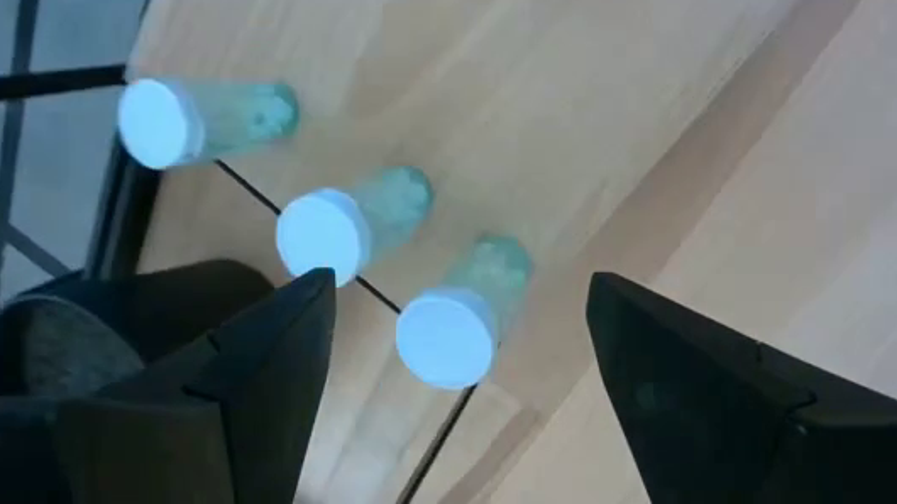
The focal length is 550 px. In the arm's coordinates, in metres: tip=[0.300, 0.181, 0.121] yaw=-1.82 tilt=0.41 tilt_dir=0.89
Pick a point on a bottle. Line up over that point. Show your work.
Bottle: pixel (190, 122)
Where the gripper would land: (535, 219)
Gap right in the picture ≈ -0.089 m
Gap up in the picture ≈ 0.033 m
Picture right, in the arm's axes = (cos(yaw), sin(yaw)) = (cos(-1.82), sin(-1.82)) = (-0.247, -0.969)
Picture up, in the arm's axes = (-sin(yaw), cos(yaw)) = (0.969, -0.247)
Move = gap right · picture right + gap up · picture up = -0.089 · (-0.247, -0.969) + 0.033 · (0.969, -0.247) = (0.054, 0.078) m
New position = tip + move = (0.300, 0.181) + (0.054, 0.078) = (0.354, 0.259) m
Distance to move = √(0.054² + 0.078²) = 0.095 m
Lined up before the move (within 0.02 m)? 0.095 ≥ 0.02, so no
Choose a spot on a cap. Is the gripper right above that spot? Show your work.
Cap: pixel (445, 328)
Where the gripper would land: (535, 219)
Gap right in the picture ≈ -0.011 m
Gap up in the picture ≈ -0.017 m
Picture right, in the arm's axes = (cos(yaw), sin(yaw)) = (cos(-1.82), sin(-1.82)) = (-0.247, -0.969)
Picture up, in the arm's axes = (-sin(yaw), cos(yaw)) = (0.969, -0.247)
Move = gap right · picture right + gap up · picture up = -0.011 · (-0.247, -0.969) + (-0.017) · (0.969, -0.247) = (-0.014, 0.015) m
New position = tip + move = (0.300, 0.181) + (-0.014, 0.015) = (0.286, 0.196) m
Distance to move = √((-0.014)² + 0.015²) = 0.021 m
Lined up (within 0.02 m)? 0.021 ≥ 0.02, so no
